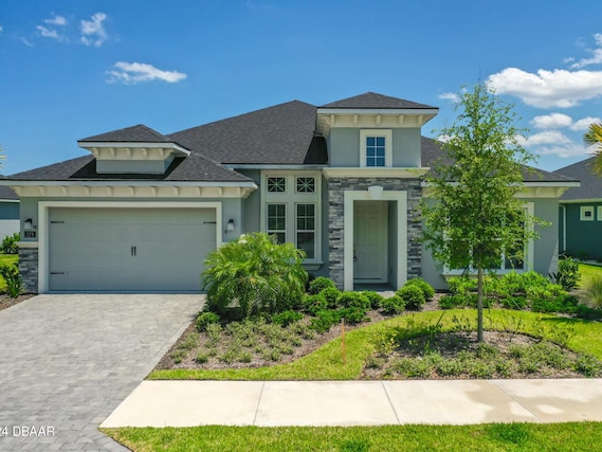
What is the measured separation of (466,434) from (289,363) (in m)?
3.31

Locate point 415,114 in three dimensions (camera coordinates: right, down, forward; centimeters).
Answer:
(331, -322, 1290)

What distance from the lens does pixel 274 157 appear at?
15133 millimetres

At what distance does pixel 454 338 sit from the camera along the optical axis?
8844 millimetres

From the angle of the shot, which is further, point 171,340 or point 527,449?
point 171,340

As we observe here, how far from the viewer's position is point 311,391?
21.6 ft

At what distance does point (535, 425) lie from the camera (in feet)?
17.9

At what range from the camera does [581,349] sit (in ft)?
26.9

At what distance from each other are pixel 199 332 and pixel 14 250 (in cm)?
2257

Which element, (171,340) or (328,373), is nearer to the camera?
(328,373)

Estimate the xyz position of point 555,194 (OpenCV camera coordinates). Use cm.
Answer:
(797, -99, 1385)

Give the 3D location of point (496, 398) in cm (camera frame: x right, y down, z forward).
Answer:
(278, 245, 631)

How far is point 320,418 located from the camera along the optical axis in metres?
5.64

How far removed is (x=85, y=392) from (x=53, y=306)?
654 cm

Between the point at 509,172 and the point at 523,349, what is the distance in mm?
3257

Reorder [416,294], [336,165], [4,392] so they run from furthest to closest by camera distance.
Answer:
1. [336,165]
2. [416,294]
3. [4,392]

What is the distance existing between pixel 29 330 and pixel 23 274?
14.9ft

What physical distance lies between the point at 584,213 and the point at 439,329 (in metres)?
18.9

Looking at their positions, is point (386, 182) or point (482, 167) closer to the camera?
point (482, 167)

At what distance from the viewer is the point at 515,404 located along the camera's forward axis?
609 centimetres

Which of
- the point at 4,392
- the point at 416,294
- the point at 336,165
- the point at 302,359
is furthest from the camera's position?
the point at 336,165

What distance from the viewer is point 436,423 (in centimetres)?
551

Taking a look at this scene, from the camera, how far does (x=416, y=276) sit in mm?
13230
